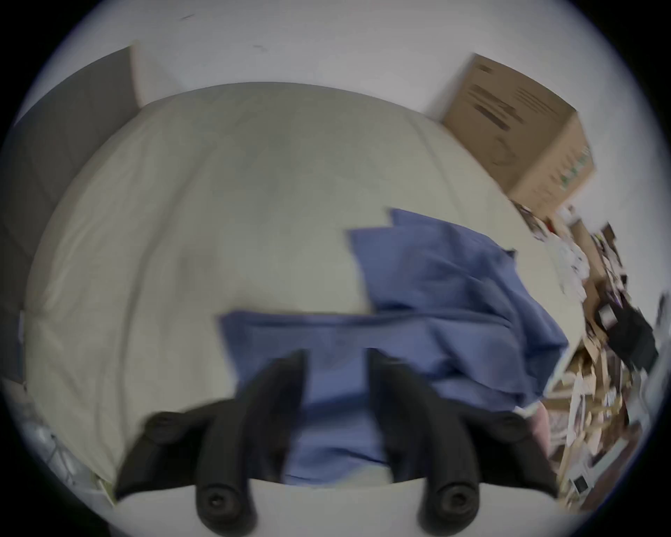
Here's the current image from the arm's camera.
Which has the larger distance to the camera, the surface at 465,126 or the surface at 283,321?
The surface at 465,126.

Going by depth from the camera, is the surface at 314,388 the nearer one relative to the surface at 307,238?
Yes.

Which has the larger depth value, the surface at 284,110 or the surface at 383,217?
The surface at 284,110.

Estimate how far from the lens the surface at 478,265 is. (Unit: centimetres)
Roughly 25.5 cm.

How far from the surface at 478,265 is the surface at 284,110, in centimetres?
Roughly 53.9 cm.

